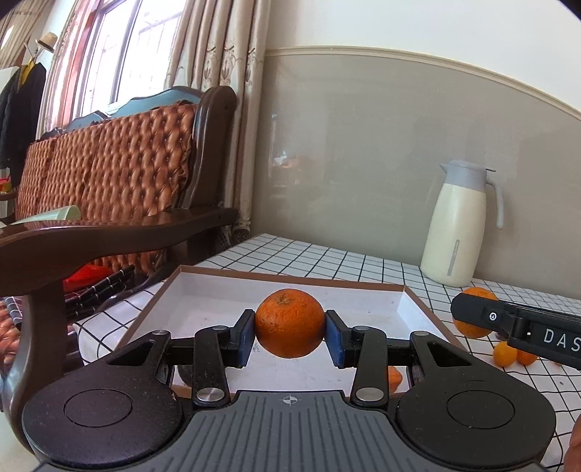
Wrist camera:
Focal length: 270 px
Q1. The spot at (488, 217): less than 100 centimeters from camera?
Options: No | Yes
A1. Yes

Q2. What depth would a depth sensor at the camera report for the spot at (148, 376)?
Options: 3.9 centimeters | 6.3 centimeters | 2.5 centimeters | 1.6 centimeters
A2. 6.3 centimeters

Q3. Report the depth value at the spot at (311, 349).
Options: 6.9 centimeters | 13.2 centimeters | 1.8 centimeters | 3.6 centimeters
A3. 13.2 centimeters

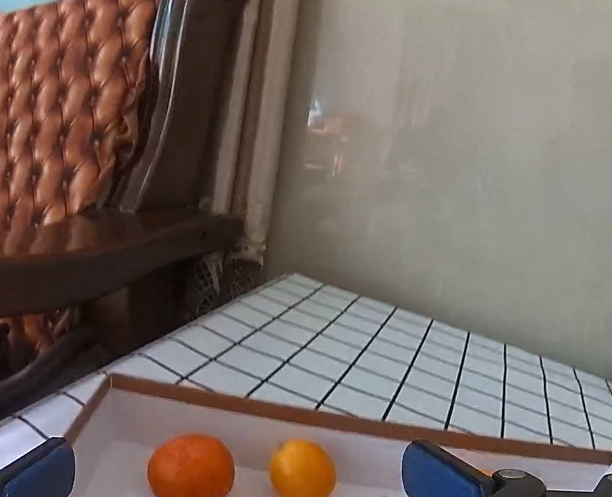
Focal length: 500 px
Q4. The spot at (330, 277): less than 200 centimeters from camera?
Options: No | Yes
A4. Yes

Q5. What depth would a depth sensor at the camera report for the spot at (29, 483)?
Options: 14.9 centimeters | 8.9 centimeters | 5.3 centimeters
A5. 8.9 centimeters

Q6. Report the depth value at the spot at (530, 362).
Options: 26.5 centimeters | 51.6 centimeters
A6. 51.6 centimeters

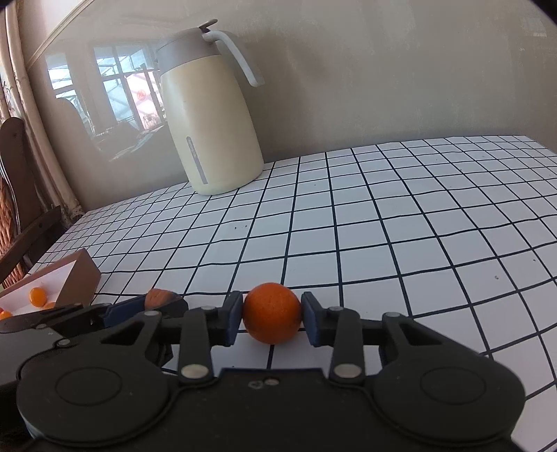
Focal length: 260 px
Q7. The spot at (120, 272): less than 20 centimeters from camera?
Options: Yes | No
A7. No

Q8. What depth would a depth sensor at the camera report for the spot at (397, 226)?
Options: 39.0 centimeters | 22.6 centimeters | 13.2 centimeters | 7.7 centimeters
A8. 22.6 centimeters

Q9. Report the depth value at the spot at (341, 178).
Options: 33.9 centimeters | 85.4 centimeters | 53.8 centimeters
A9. 33.9 centimeters

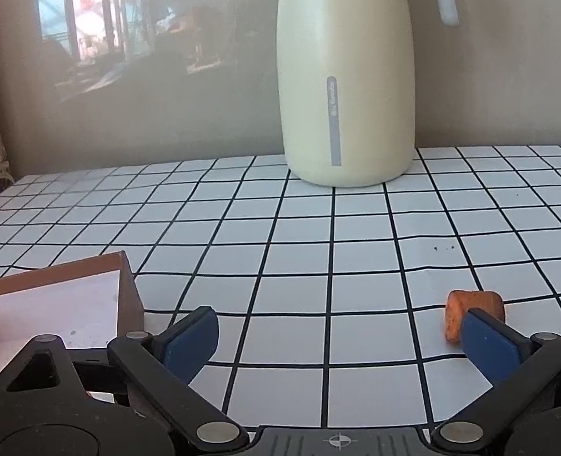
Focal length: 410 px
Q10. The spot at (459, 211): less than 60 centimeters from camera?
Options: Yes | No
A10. Yes

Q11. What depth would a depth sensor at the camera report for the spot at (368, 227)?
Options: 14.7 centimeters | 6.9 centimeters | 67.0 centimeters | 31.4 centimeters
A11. 31.4 centimeters

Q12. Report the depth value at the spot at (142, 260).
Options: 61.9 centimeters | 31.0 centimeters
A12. 31.0 centimeters

